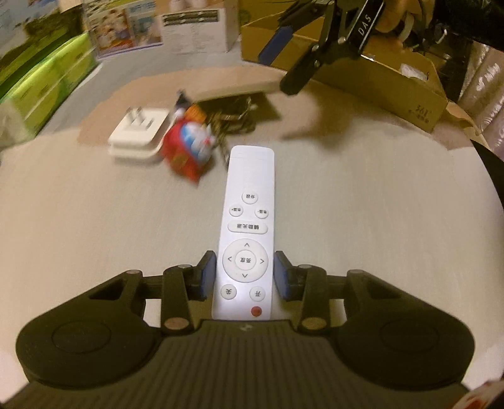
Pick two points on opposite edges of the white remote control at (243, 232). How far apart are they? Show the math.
True size ≈ 3.5 cm
Opposite edges: (220, 231), (273, 235)
Size in the image = sqrt((273 - 220)^2 + (235 - 231)^2) = 53 px
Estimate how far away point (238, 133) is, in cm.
24.6
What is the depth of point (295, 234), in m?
0.182
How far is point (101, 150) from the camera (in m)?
0.237
